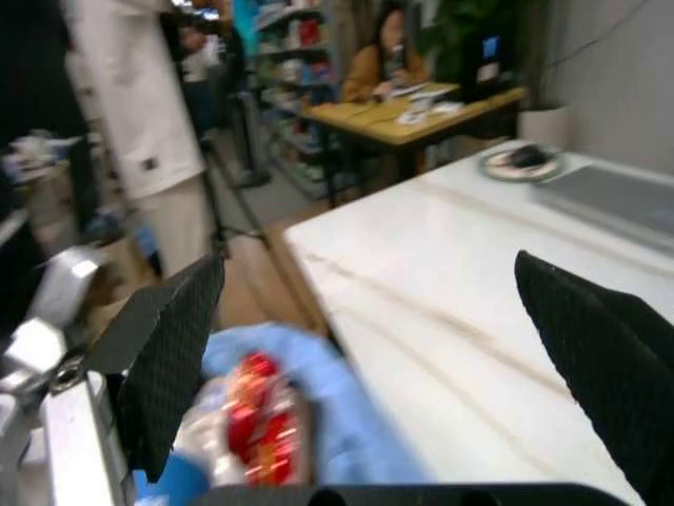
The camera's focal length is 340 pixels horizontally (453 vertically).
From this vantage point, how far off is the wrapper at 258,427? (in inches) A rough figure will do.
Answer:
7 inches
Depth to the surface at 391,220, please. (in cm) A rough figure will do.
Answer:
84 centimetres
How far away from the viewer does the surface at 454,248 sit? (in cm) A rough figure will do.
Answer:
70 centimetres
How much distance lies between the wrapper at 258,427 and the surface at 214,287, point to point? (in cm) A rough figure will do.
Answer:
10 centimetres
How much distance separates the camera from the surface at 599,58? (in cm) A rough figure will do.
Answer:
226 centimetres
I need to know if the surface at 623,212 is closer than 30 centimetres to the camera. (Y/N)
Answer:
N
